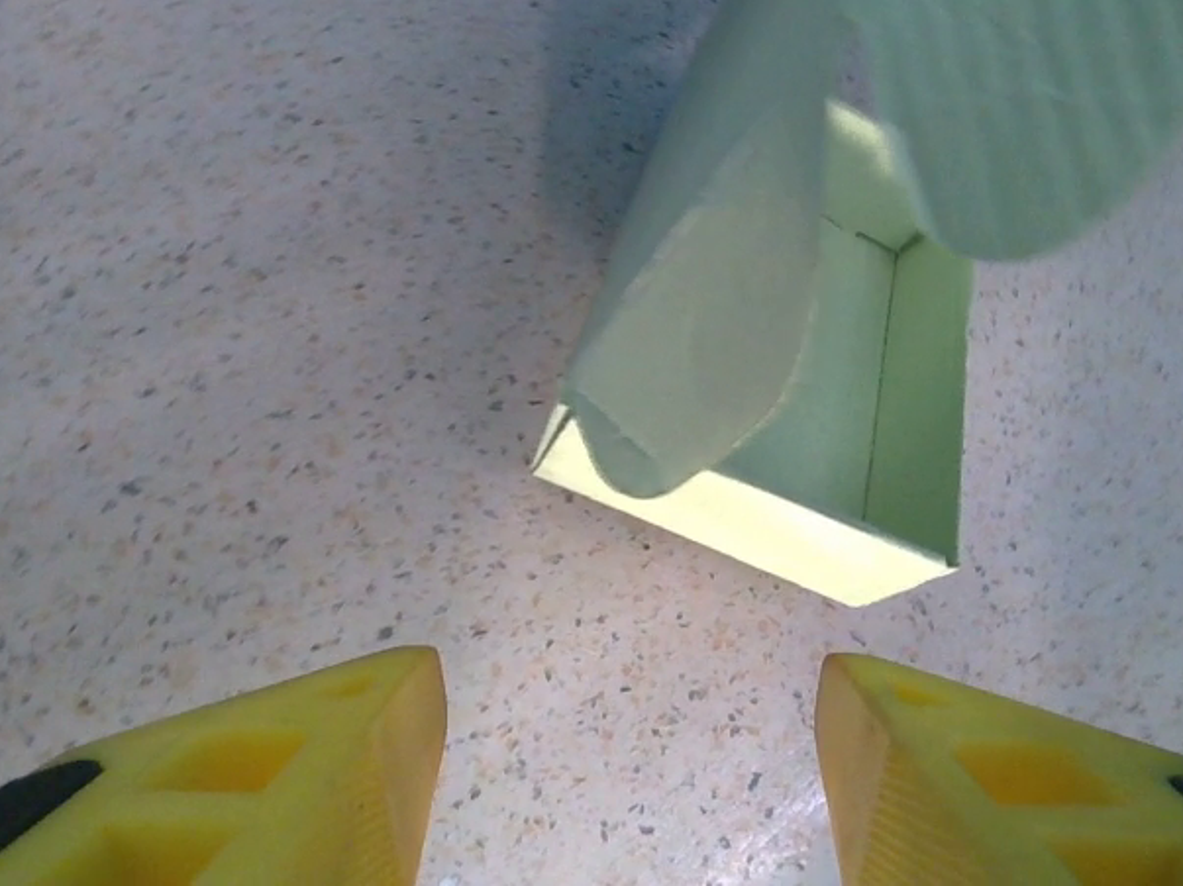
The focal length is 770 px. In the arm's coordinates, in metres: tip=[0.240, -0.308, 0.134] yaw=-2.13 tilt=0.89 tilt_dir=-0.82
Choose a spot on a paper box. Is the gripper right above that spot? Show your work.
Paper box: at (762, 400)
Going straight down, the gripper lands at: (490, 703)
Error right in the image ≈ 0.017 m
Error up in the image ≈ 0.039 m
Image right, in the arm's axes = (cos(yaw), sin(yaw)) = (cos(-2.13), sin(-2.13)) = (-0.531, -0.848)
Image up, in the arm's axes = (-sin(yaw), cos(yaw)) = (0.848, -0.531)
Move = error right × image right + error up × image up = 0.017 × (-0.531, -0.848) + 0.039 × (0.848, -0.531) = (0.024, -0.035) m
New position = tip + move = (0.240, -0.308) + (0.024, -0.035) = (0.264, -0.343) m
Distance to move = √(0.024² + (-0.035)²) = 0.042 m
Lined up (within 0.02 m)? 0.042 ≥ 0.02, so no
